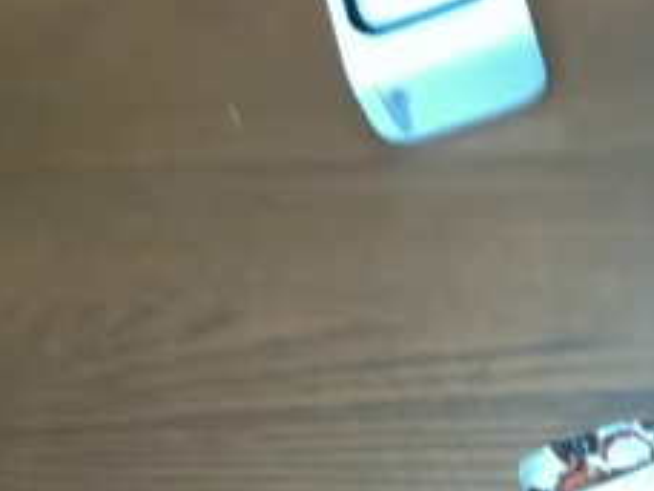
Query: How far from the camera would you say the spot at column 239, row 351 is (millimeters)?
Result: 483mm
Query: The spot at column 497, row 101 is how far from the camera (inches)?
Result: 18.3in
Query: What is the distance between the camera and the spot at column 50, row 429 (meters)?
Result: 0.510m
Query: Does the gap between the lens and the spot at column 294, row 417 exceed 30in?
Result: no
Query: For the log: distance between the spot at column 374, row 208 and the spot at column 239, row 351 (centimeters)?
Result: 10.2cm
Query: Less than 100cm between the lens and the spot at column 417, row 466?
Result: yes
